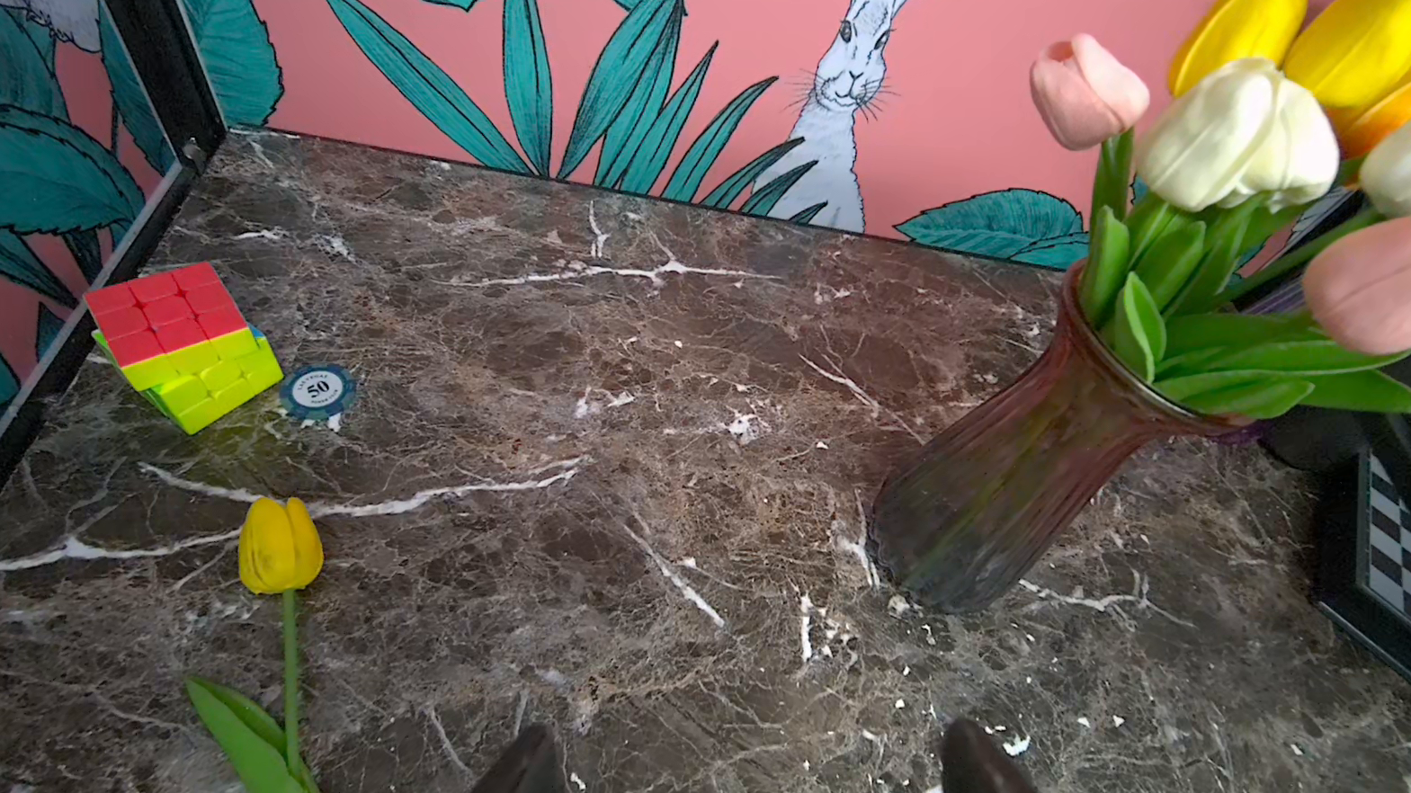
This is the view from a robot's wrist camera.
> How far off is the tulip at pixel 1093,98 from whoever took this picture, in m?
It's about 0.237 m away.
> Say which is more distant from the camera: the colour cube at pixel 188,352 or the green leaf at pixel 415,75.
Looks like the green leaf.
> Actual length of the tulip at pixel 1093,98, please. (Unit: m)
I make the tulip at pixel 1093,98 about 0.045 m.
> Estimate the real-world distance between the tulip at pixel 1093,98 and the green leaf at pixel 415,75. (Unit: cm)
That's roughly 50.9 cm.
